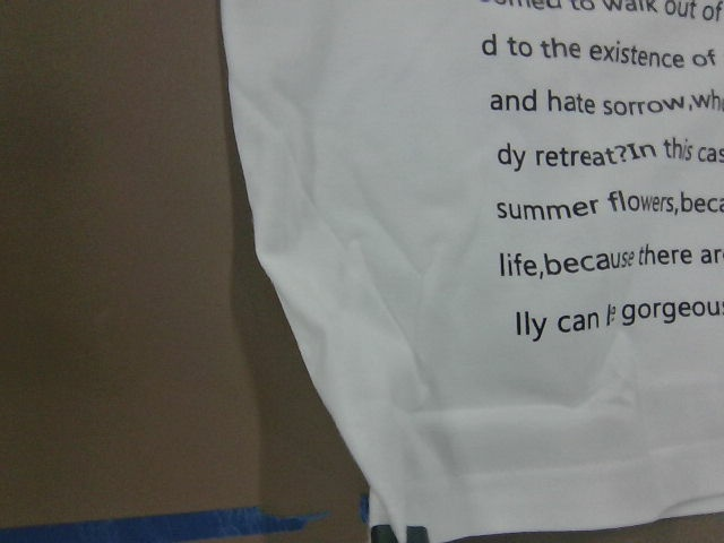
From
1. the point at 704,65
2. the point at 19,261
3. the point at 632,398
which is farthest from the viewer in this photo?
the point at 704,65

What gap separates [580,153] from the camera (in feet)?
0.72

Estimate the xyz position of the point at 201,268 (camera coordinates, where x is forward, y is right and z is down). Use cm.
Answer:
(19.8, -6.0, -0.2)

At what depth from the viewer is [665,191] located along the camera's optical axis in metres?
0.22

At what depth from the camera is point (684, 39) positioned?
0.23 meters

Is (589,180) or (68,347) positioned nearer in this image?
(68,347)

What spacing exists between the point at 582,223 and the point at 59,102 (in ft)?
0.68

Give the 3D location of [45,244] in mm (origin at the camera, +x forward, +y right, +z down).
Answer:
(190, -114, -11)

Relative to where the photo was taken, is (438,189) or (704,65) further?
(704,65)

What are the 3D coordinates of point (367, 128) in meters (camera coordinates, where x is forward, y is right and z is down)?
(0.206, 0.002, -0.057)

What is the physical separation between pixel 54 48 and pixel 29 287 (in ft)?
0.29

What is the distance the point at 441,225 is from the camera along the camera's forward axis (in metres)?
0.20

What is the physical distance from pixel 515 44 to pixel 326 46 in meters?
0.08

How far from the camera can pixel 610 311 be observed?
0.21 m

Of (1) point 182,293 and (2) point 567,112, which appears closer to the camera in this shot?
(1) point 182,293

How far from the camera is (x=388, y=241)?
0.20m

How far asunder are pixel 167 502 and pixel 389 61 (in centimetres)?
18.7

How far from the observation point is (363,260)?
0.656ft

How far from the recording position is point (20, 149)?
190mm

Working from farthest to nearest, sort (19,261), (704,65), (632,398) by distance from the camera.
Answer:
(704,65), (632,398), (19,261)

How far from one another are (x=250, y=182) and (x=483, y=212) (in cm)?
9.0

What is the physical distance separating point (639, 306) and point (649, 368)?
0.085 ft

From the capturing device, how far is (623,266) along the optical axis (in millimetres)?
215
